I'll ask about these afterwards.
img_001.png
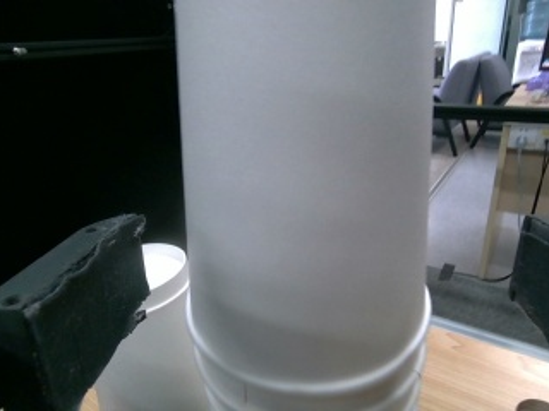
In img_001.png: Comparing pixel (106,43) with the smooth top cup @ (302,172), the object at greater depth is pixel (106,43).
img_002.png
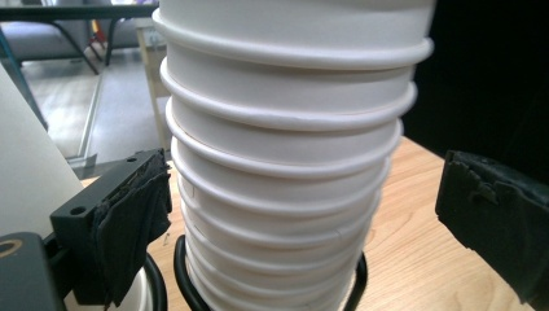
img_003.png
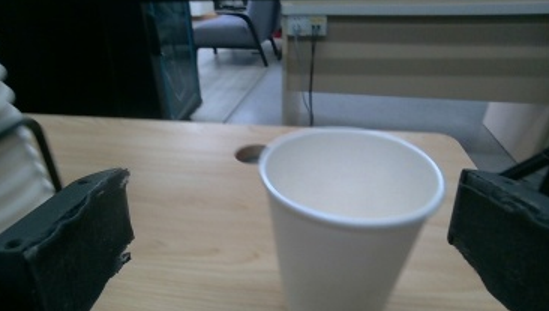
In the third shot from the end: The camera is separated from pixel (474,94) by 307.8 centimeters.
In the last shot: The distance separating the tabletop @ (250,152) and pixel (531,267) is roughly 35.0 centimeters.
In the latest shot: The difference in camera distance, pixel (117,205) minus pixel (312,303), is -10.0 centimeters.
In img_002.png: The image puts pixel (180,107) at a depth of 7.1 centimeters.
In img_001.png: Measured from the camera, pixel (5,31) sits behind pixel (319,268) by 82.0 centimeters.
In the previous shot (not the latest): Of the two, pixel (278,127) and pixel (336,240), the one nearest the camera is pixel (278,127).
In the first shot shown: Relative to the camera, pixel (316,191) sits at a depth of 8.9 centimeters.
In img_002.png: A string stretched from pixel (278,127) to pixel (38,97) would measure 299.2 centimeters.
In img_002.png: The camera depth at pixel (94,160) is 156.5 centimeters.
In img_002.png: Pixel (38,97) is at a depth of 228.7 centimeters.
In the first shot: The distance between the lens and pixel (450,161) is 295.1 centimeters.
